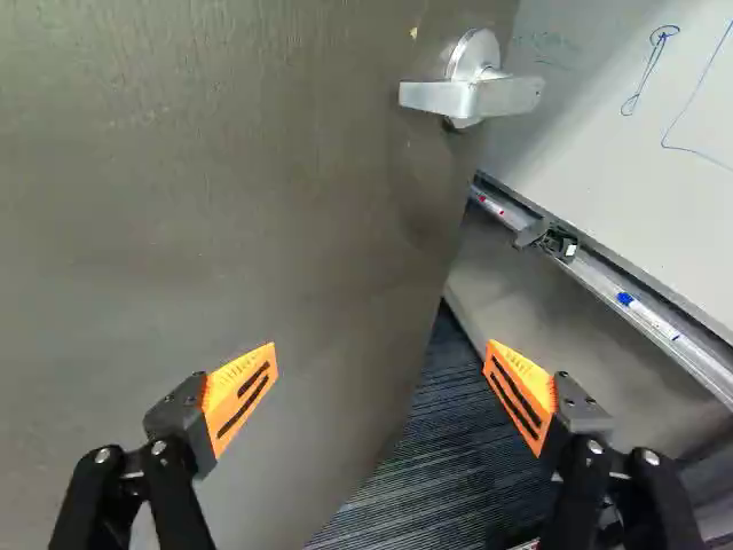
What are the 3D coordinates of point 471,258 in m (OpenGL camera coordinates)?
(0.456, 0.133, -1.311)

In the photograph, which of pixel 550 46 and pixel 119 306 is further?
pixel 550 46

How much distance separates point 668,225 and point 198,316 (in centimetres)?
74.5

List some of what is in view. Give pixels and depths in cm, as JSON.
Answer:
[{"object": "ajar door", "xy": [241, 218], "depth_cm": 18.2}, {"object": "whiteboard", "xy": [620, 148], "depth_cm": 55.0}]

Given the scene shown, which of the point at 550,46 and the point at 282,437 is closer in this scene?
the point at 282,437

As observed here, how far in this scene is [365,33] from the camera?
181 millimetres

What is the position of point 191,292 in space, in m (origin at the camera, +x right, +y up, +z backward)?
(-0.123, -0.004, -0.182)

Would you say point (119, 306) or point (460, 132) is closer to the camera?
point (119, 306)

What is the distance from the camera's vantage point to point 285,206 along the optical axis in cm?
20.1

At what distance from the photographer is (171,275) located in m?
0.17

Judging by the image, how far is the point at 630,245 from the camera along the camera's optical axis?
0.56 metres

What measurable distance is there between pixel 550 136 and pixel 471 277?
27.95 inches

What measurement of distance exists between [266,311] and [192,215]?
98 mm

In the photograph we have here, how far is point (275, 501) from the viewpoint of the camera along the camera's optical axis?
1.439ft

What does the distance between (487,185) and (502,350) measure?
37.16 inches

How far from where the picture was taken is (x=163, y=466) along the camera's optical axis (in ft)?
0.32

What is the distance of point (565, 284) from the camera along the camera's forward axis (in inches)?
33.24

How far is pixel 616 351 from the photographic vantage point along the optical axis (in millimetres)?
710
